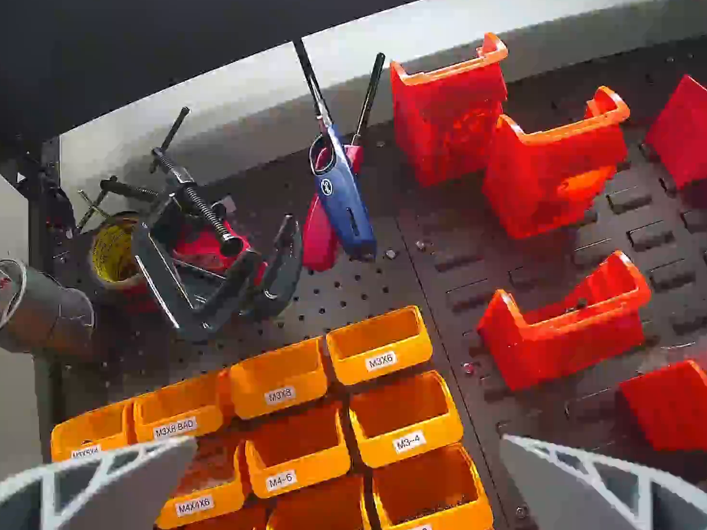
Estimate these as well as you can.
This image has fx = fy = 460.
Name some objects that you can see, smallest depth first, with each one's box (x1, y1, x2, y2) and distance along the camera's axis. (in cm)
- red storage bin: [478, 252, 651, 391], 32.5 cm
- yellow storage bin: [156, 435, 250, 529], 42.5 cm
- red storage bin: [390, 33, 507, 186], 43.1 cm
- yellow storage bin: [133, 371, 232, 442], 45.0 cm
- yellow storage bin: [228, 337, 328, 419], 45.0 cm
- yellow storage bin: [50, 399, 136, 462], 45.9 cm
- yellow storage bin: [349, 371, 463, 469], 47.5 cm
- yellow storage bin: [243, 403, 351, 498], 47.6 cm
- yellow storage bin: [326, 305, 432, 385], 50.2 cm

